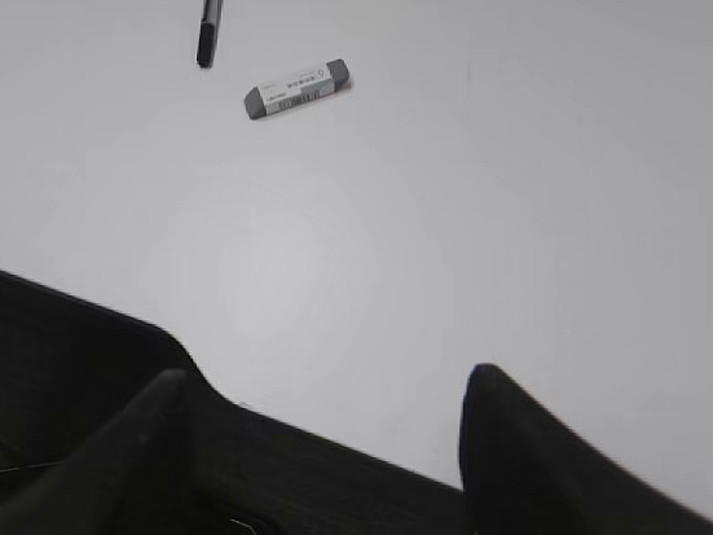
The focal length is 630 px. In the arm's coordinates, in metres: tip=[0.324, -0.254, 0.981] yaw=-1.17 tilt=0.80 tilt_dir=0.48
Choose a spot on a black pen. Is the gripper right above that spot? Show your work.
Black pen: pixel (208, 33)
Going straight down, the gripper lands at: (375, 517)
Gap right in the picture: about -0.084 m
Gap up in the picture: about 0.270 m
Picture right, in the arm's axes = (cos(yaw), sin(yaw)) = (cos(-1.17), sin(-1.17)) = (0.390, -0.921)
Picture up, in the arm's axes = (-sin(yaw), cos(yaw)) = (0.921, 0.390)
Move = gap right * picture right + gap up * picture up = -0.084 * (0.390, -0.921) + 0.270 * (0.921, 0.390) = (0.216, 0.183) m
Target = tip + move = (0.324, -0.254) + (0.216, 0.183) = (0.540, -0.071) m
Length of the move = sqrt(0.216^2 + 0.183^2) = 0.283 m
Lined up (within 0.02 m)? 0.283 >= 0.02, so no
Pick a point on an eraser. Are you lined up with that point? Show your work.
Eraser: pixel (309, 84)
Going straight down, the gripper lands at: (375, 517)
Gap right in the picture: about -0.021 m
Gap up in the picture: about 0.226 m
Picture right, in the arm's axes = (cos(yaw), sin(yaw)) = (cos(-1.17), sin(-1.17)) = (0.390, -0.921)
Picture up, in the arm's axes = (-sin(yaw), cos(yaw)) = (0.921, 0.390)
Move = gap right * picture right + gap up * picture up = -0.021 * (0.390, -0.921) + 0.226 * (0.921, 0.390) = (0.200, 0.107) m
Target = tip + move = (0.324, -0.254) + (0.200, 0.107) = (0.524, -0.147) m
Length of the move = sqrt(0.200^2 + 0.107^2) = 0.227 m
Lined up (within 0.02 m)? 0.227 >= 0.02, so no
